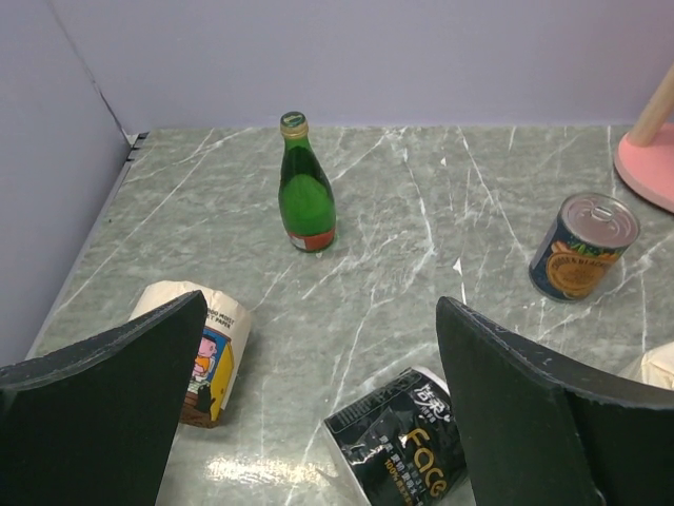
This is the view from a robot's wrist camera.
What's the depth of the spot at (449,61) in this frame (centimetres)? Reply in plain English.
I'd say 60.6 cm.
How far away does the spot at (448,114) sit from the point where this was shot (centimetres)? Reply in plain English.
Approximately 67.5 cm.
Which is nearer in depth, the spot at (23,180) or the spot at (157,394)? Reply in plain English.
It's the spot at (157,394).
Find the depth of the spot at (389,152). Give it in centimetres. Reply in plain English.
It's 65.1 cm away.
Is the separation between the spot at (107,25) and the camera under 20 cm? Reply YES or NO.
NO.
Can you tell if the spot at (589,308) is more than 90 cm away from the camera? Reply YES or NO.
NO.
